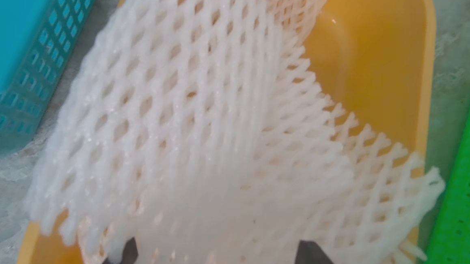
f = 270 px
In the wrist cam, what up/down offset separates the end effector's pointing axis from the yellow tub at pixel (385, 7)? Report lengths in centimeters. Moving 5.8 centimetres up aligns it.
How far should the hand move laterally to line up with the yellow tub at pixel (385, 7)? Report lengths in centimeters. About 10.9 centimetres to the right.
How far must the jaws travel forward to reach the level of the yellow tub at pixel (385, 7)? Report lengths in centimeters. Around 12.1 centimetres to go.
